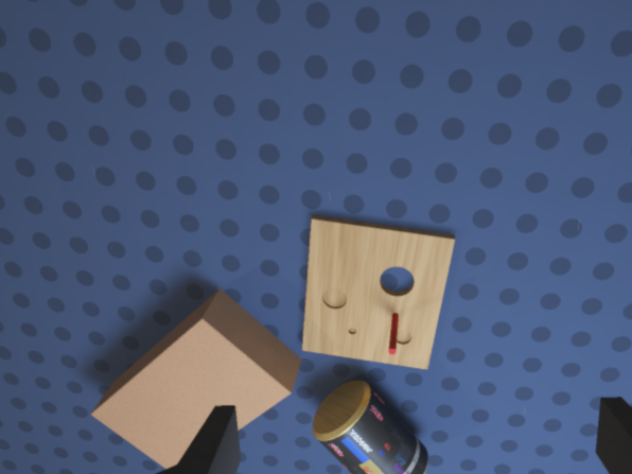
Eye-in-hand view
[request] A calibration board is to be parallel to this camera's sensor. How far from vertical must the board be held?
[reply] 61 degrees.
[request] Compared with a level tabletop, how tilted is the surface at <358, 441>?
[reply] 21 degrees.
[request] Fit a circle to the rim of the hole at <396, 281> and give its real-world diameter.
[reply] 0.03 m.
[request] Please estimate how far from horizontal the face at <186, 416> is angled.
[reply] 0 degrees.
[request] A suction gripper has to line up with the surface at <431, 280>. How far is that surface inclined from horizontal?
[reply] 0 degrees.
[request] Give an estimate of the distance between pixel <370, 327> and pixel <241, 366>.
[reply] 0.13 m.
